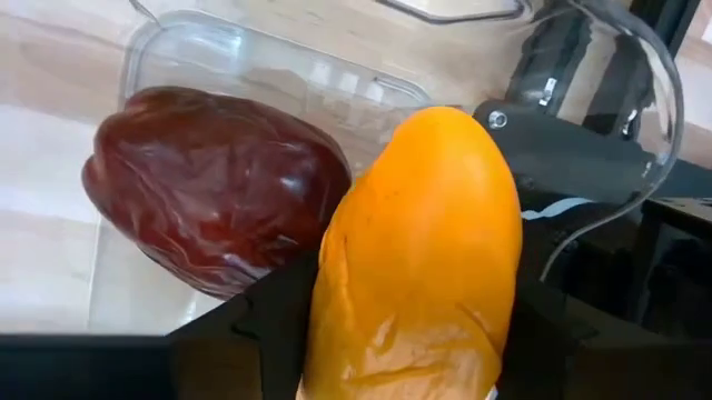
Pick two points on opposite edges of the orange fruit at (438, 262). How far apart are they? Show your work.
Real size ~ 4.3 cm
Opposite edges: (322, 245), (516, 275)
Size in the image = sqrt((516 - 322)**2 + (275 - 245)**2) = 196 px
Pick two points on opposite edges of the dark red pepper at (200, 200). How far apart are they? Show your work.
Real size ~ 5.9 cm
Opposite edges: (166, 268), (252, 101)
Size in the image = sqrt((252 - 166)**2 + (268 - 101)**2) = 188 px
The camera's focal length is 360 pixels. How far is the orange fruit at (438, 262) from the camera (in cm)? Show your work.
Distance from the camera = focal length * real size / size in the image = 360 * 4.3 / 196 = 7.9 cm
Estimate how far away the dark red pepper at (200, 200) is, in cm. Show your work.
Distance from the camera = focal length * real size / size in the image = 360 * 5.9 / 188 = 11.3 cm
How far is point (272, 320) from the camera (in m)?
0.07
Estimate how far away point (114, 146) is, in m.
0.11
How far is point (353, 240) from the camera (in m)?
0.08
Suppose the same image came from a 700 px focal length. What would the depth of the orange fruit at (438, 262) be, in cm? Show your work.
Distance from the camera = focal length * real size / size in the image = 700 * 4.3 / 196 = 15.4 cm
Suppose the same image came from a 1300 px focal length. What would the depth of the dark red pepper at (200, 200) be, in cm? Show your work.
Distance from the camera = focal length * real size / size in the image = 1300 * 5.9 / 188 = 40.8 cm
